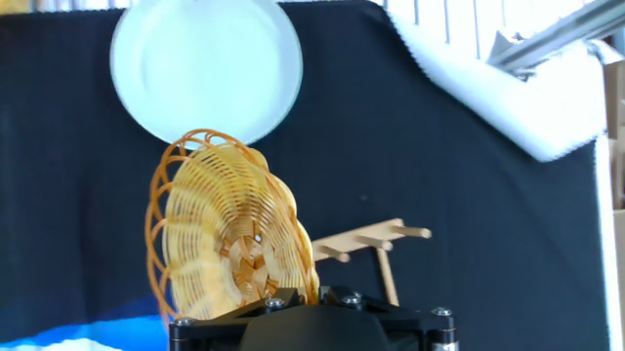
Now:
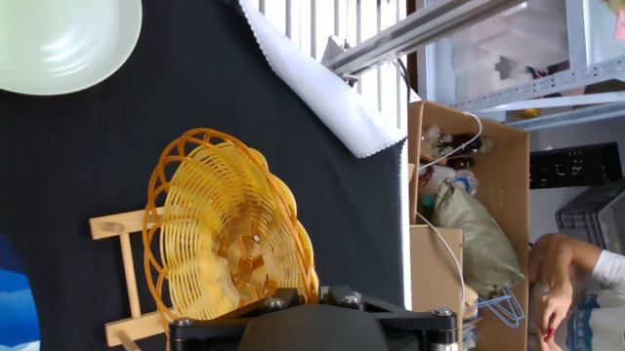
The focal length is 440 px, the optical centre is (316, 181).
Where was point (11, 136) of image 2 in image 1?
hidden
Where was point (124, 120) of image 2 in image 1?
[294, 160]
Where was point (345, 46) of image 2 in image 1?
[517, 38]
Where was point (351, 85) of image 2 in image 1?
[525, 80]
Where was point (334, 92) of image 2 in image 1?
[504, 92]
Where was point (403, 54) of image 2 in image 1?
[595, 40]
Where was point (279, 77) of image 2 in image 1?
[440, 87]
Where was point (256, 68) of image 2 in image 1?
[414, 84]
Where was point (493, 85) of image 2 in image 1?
out of view
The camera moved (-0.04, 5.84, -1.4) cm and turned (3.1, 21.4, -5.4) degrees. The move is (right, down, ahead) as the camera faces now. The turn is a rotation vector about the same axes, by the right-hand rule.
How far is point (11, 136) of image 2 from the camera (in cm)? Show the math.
Match in image 1: hidden, so can't triangulate
Depth ≈ 42.8 cm
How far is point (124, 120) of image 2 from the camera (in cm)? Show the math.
Match in image 1: (294, 160)
Lens distortion: small
Corrected for the turn = (294, 160) rotated by (-3.1, -21.4, 5.4) degrees = (119, 173)
Shift in y = 173 − 120 = 53 px
Pixels from centre = 173 − 181 = -8 px
Depth = (focal length × move down − pixels from centre × move ahead) ÷ shift = (440 × 5.84 − (-8) × (-1.4)) ÷ 53 = (2569.6 − 11.2) ÷ 53 = 2558.4 ÷ 53 = 48.3 cm
